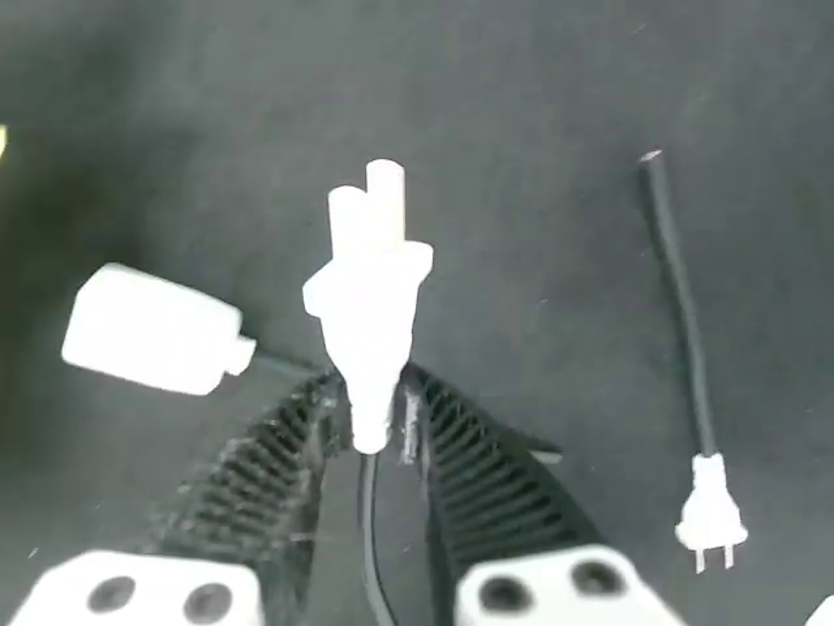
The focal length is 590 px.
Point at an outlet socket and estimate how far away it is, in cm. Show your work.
Pixel: (149, 334)
Opposite edges: (148, 386), (176, 283)
Span in the image = sqrt((176 - 148)^2 + (386 - 283)^2) = 107 px
Real span ≈ 3.6 cm
Depth = focal length * real span / span in the image = 590 * 3.6 / 107 = 19.9 cm
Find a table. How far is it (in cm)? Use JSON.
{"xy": [523, 104], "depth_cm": 18.7}
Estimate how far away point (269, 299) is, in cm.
20.9
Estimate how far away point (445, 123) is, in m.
0.19
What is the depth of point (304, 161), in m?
0.19
